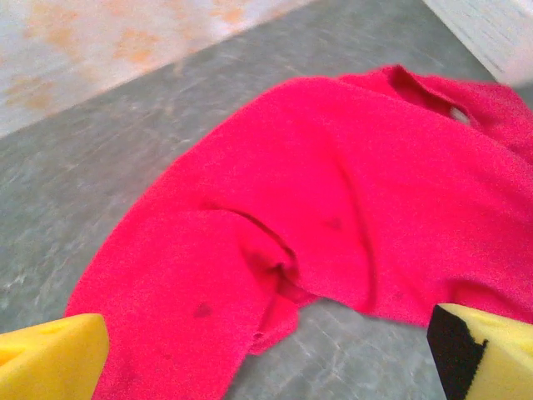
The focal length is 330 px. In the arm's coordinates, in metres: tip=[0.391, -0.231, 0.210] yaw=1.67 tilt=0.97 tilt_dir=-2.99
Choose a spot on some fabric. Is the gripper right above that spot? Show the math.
Fabric: pixel (345, 189)
Spot straight below the gripper: (289, 363)
Error right in the picture ≈ 0.054 m
Error up in the picture ≈ 0.132 m
Picture right, in the arm's axes = (cos(yaw), sin(yaw)) = (cos(1.67), sin(1.67)) = (-0.099, 0.995)
Picture up, in the arm's axes = (-sin(yaw), cos(yaw)) = (-0.995, -0.099)
Move = error right × picture right + error up × picture up = 0.054 × (-0.099, 0.995) + 0.132 × (-0.995, -0.099) = (-0.137, 0.041) m
Target = tip + move = (0.391, -0.231) + (-0.137, 0.041) = (0.254, -0.190) m
Distance to move = √((-0.137)² + 0.041²) = 0.143 m
Lined up (within 0.02 m)? 0.143 ≥ 0.02, so no
